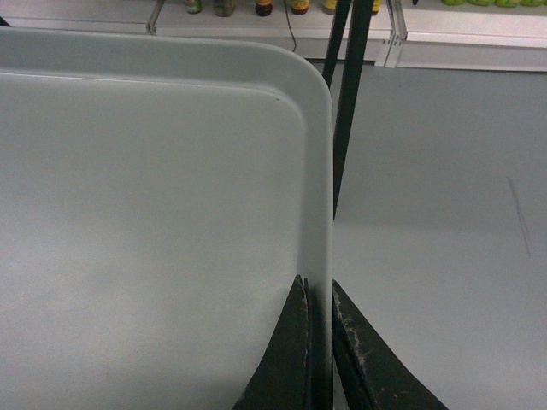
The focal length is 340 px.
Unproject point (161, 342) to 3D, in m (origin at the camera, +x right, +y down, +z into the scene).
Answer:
(-0.034, 0.038, 0.097)

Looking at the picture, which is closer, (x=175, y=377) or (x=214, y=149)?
(x=175, y=377)

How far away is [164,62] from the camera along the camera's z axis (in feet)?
0.46

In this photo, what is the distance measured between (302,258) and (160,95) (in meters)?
0.09

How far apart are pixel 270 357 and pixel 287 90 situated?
106 millimetres

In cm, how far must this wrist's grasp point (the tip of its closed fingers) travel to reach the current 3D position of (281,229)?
2.4

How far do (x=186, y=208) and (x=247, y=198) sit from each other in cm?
2.2

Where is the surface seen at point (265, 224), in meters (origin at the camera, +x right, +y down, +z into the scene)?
(-0.005, 0.005, 0.118)

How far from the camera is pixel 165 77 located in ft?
0.47

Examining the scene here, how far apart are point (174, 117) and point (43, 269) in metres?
0.07

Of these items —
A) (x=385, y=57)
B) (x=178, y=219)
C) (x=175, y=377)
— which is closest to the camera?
(x=175, y=377)

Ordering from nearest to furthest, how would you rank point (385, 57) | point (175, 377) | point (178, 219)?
point (175, 377) → point (178, 219) → point (385, 57)

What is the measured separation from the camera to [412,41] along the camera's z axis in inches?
51.98

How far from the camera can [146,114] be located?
0.14 meters

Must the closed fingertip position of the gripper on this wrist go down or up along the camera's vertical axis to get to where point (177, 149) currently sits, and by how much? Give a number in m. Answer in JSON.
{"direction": "up", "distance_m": 0.046}

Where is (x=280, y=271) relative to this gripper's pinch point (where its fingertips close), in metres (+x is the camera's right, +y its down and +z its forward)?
(-0.009, -0.004, 0.006)

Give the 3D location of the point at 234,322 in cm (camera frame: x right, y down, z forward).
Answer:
(-1.4, 3.3, 10.0)

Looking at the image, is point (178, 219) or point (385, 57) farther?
point (385, 57)

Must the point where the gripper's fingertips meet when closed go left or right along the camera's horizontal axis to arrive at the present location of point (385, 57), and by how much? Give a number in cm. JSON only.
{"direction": "right", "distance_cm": 42.3}

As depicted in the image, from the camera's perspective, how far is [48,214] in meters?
0.12

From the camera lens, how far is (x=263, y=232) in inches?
4.56

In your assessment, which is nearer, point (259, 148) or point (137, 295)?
point (137, 295)

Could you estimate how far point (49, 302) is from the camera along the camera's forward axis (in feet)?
0.33

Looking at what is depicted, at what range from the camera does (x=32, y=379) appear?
9.1 centimetres

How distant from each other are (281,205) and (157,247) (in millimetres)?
44

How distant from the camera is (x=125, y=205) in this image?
120 millimetres
